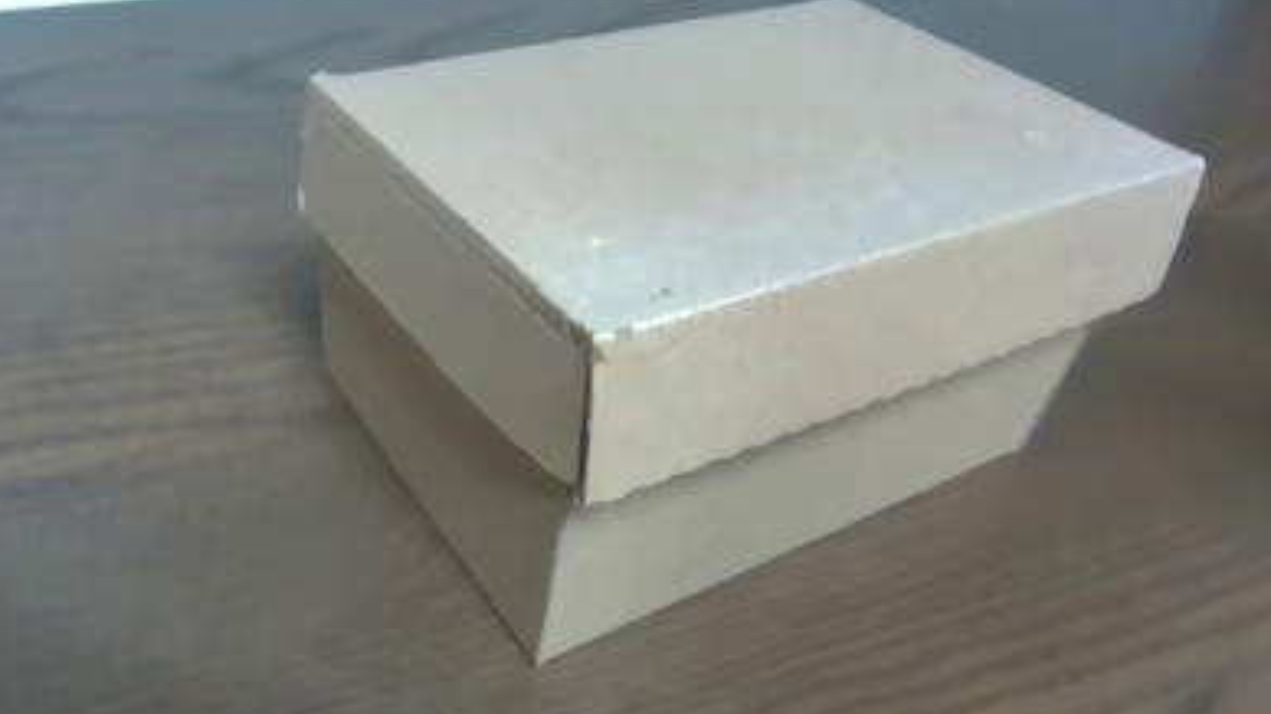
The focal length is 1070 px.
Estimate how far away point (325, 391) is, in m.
0.345
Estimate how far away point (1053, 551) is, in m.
0.319
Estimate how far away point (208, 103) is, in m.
0.475
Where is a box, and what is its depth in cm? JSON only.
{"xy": [738, 244], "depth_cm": 22.6}
